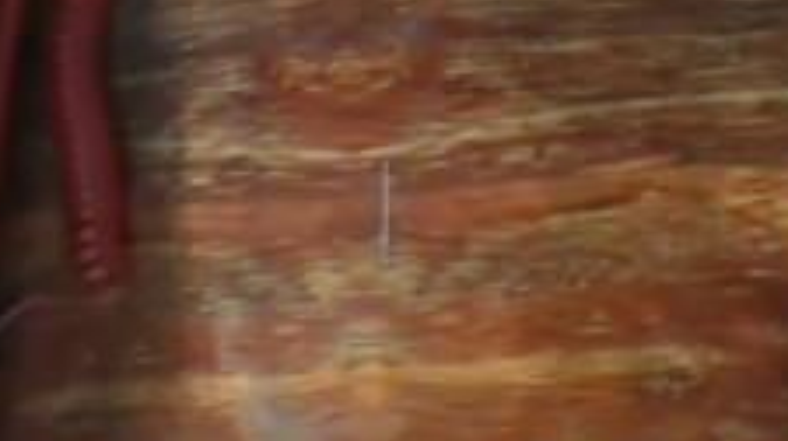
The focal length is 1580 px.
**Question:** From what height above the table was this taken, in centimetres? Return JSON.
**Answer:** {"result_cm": 41.3}

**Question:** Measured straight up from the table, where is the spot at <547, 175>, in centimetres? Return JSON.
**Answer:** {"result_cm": 0.0}

